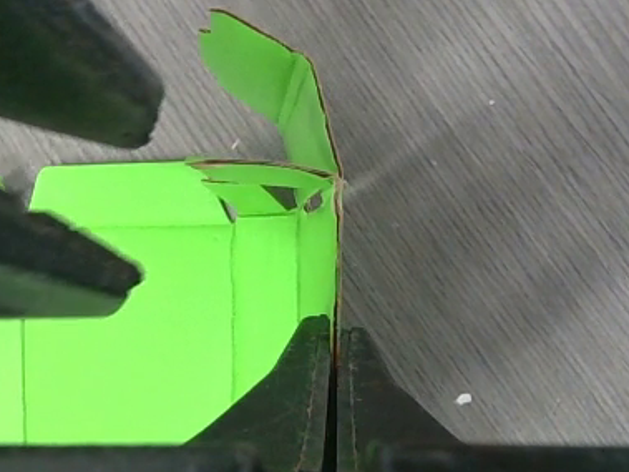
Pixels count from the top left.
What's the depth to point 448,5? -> 8.0 in
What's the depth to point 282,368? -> 4.4 in
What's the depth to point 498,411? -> 8.2 in
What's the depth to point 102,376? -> 9.0 in
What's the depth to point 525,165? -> 7.9 in
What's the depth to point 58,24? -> 3.4 in
